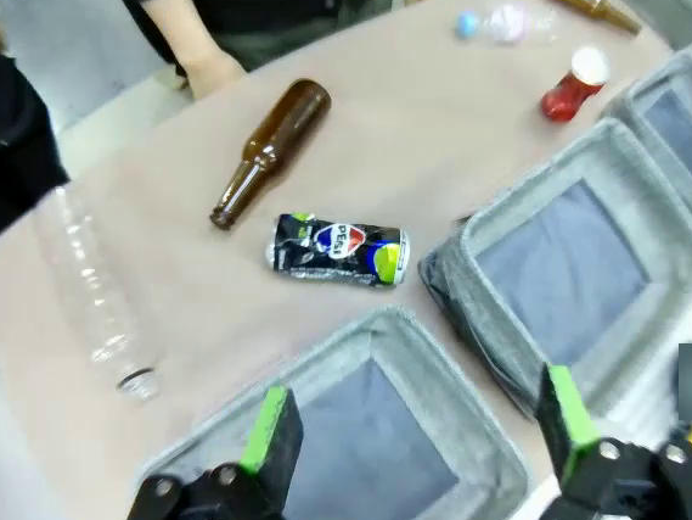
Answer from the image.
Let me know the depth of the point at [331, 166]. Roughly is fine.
50 cm
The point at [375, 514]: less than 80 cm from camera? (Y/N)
Y
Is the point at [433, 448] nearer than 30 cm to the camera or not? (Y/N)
N
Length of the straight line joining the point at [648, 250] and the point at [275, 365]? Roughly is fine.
46 cm
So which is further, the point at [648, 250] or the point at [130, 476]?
the point at [648, 250]
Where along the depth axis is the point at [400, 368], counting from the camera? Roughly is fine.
41 cm
